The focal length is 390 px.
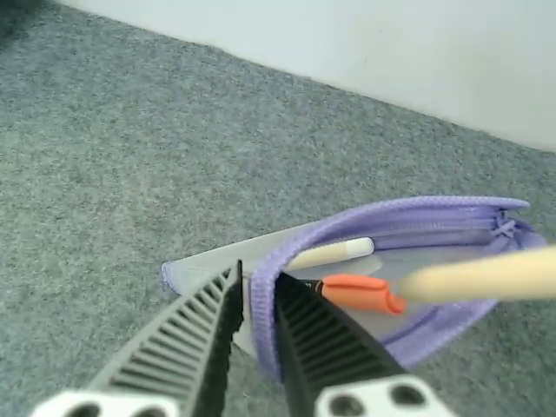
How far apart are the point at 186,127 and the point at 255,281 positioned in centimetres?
28.5

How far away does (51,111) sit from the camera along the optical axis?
347 millimetres

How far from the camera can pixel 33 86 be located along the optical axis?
355 millimetres

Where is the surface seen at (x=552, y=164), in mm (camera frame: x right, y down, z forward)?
(319, -52, 454)

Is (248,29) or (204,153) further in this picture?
(248,29)

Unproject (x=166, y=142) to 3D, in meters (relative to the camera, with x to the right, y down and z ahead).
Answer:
(-0.100, -0.061, 0.357)

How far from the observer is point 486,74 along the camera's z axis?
0.397m

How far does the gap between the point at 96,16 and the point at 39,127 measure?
151 mm

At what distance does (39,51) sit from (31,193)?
0.157 m

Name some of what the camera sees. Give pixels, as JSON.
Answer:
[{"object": "orange marker", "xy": [355, 293]}, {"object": "cream pen", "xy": [329, 253]}]

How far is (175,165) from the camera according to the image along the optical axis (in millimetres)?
348

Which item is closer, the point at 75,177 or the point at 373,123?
the point at 75,177

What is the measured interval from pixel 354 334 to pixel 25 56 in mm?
413

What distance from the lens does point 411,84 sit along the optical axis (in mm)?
422

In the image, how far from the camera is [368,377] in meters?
0.081

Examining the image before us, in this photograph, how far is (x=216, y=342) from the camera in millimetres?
94

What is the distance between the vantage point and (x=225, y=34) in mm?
409
